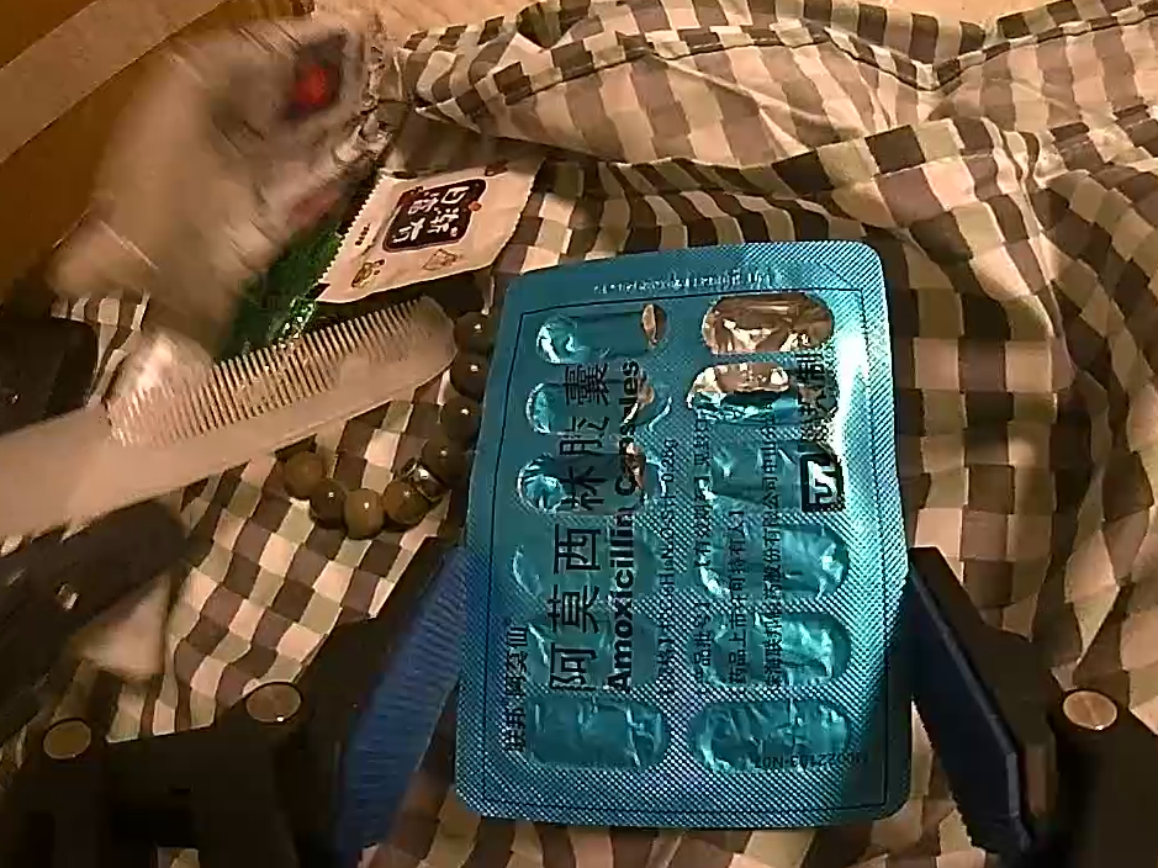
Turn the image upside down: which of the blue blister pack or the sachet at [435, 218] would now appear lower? The sachet.
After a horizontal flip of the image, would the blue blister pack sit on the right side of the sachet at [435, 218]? No.
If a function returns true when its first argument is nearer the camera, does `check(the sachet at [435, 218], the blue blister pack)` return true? No.
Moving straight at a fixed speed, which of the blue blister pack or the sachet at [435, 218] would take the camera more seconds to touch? The sachet.
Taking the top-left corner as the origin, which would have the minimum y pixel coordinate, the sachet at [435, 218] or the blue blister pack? The sachet.
